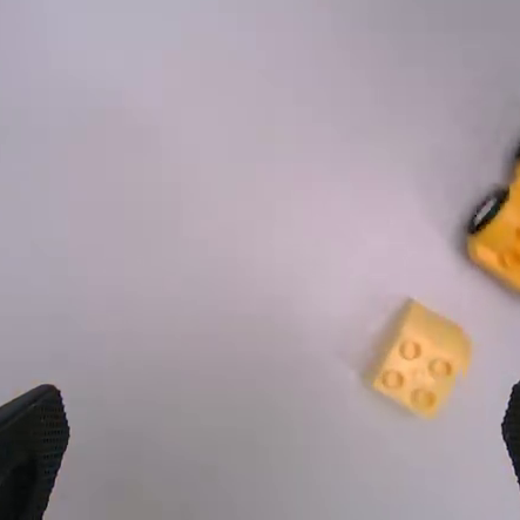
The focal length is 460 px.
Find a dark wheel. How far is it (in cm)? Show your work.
Location: (490, 208)
Opposite edges: (469, 233), (505, 188)
Size in the image = sqrt((505 - 469)**2 + (233 - 188)**2) = 58 px
True size ~ 2.7 cm
Distance = focal length * true size / size in the image = 460 * 2.7 / 58 = 21.4 cm
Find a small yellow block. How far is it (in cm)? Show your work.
Location: (427, 355)
Opposite edges: (400, 403), (446, 320)
Size in the image = sqrt((446 - 400)**2 + (403 - 320)**2) = 95 px
True size ~ 4.4 cm
Distance = focal length * true size / size in the image = 460 * 4.4 / 95 = 21.3 cm
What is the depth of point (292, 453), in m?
0.222
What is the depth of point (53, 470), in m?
0.090
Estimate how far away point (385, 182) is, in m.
0.239
